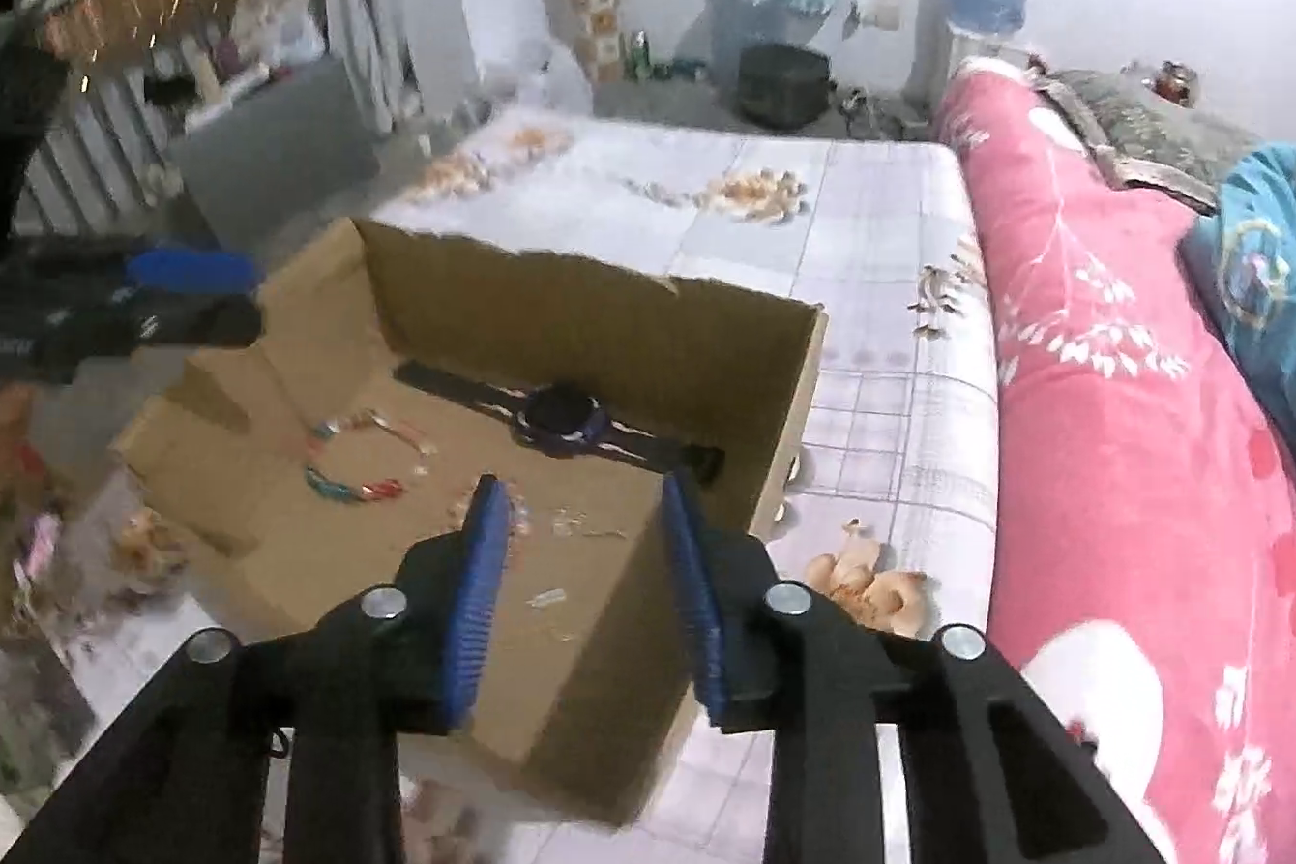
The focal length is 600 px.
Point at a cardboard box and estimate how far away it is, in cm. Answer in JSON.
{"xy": [583, 690], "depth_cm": 25.1}
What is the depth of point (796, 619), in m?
0.072
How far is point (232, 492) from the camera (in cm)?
32.5
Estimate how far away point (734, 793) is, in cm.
19.9
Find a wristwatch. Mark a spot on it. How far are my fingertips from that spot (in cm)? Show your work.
Where the fingertips would meet: pixel (583, 511), depth ≈ 12.9 cm
Wristwatch: pixel (556, 420), depth ≈ 35.5 cm
Forward = object depth − fingertip depth = 35.5 − 12.9 = 22.6 cm
Right of the fingertips ≈ -1.4 cm
Down from the fingertips ≈ 0.7 cm
Distance = √(forward² + right² + down²) = √(22.6² + (-1.4)² + 0.7²) = 22.7 cm
